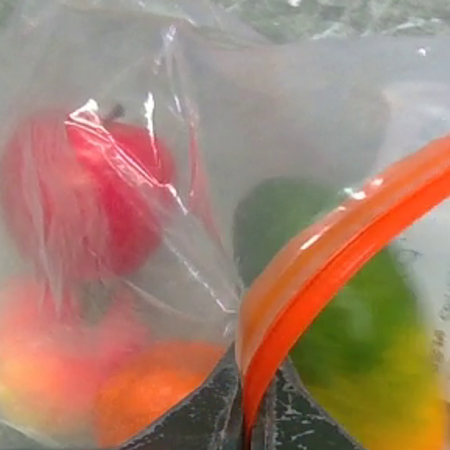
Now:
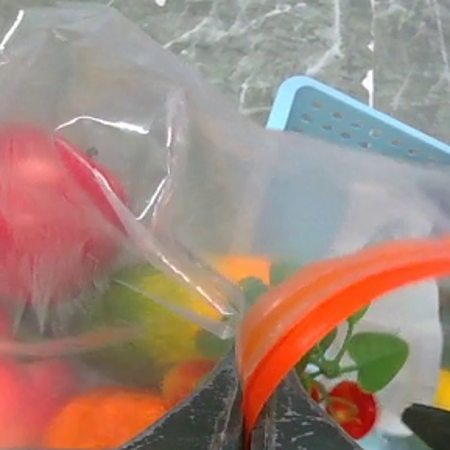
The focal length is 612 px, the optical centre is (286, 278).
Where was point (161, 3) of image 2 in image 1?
[294, 4]
